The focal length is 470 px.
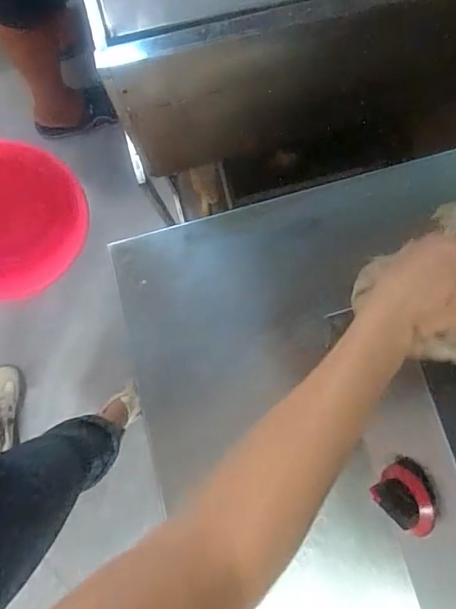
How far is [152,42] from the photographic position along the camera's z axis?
0.38 metres

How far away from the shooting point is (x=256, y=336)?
22.95 inches

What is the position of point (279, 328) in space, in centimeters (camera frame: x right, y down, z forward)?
(6.5, 1.0, 57.9)

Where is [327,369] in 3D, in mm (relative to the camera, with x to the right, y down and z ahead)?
(80, 38, 388)

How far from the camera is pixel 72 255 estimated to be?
615mm

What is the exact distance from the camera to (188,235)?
57.6 centimetres

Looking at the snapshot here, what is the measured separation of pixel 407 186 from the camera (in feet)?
1.75

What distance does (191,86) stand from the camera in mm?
441

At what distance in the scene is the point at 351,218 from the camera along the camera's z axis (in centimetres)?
55.4

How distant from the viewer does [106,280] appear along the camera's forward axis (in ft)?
4.30

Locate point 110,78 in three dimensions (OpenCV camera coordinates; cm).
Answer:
(-10.5, -21.2, 39.3)

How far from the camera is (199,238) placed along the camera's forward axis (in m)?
0.58
